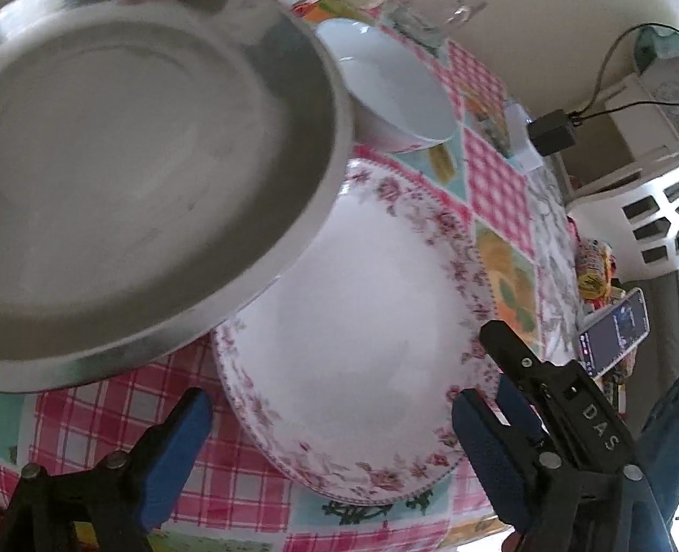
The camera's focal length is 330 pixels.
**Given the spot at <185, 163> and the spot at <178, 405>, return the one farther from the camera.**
spot at <185, 163>

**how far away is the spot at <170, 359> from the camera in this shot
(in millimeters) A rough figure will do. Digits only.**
125

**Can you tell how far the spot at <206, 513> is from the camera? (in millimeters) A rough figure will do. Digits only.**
107

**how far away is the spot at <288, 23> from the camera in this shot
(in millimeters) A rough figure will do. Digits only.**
140

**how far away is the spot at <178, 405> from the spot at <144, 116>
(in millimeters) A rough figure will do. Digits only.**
126

